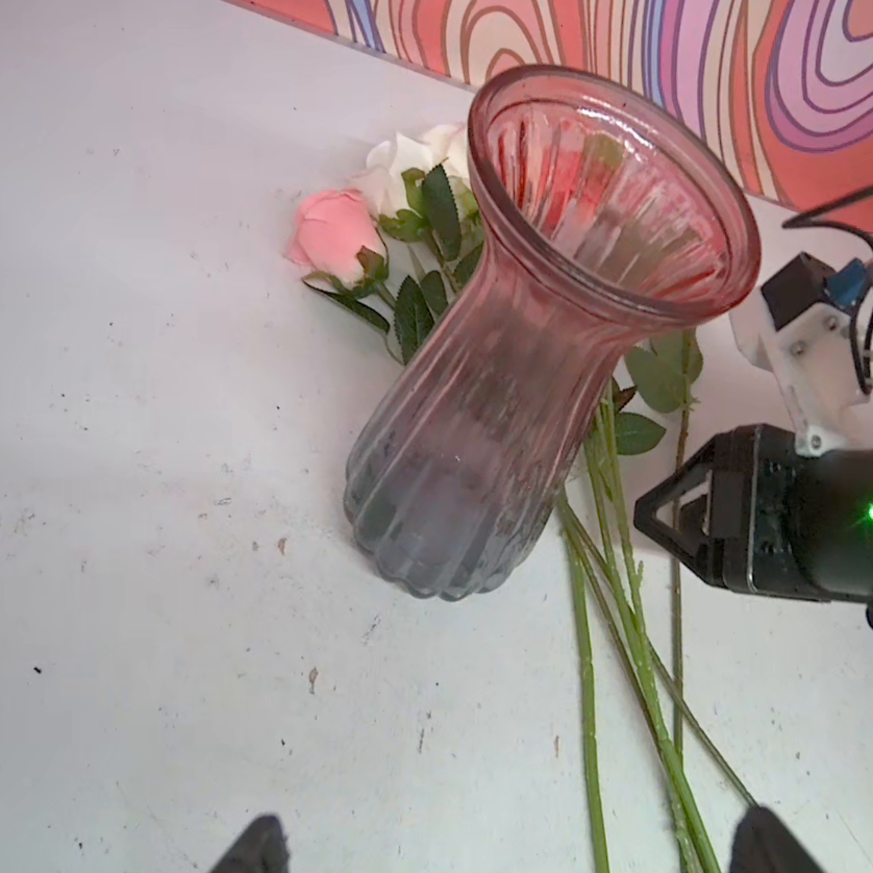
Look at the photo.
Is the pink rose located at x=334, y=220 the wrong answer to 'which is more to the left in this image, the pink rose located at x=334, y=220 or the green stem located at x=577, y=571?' no
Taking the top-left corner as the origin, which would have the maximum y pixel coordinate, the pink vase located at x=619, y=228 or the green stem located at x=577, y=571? the green stem
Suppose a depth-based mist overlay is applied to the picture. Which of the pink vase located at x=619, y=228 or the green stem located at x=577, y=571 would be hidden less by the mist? the pink vase
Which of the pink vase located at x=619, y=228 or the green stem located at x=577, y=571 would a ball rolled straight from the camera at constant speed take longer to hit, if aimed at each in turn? the green stem
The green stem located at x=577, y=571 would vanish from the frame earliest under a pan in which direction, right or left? left
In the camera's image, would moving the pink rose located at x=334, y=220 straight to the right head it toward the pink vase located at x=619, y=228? yes
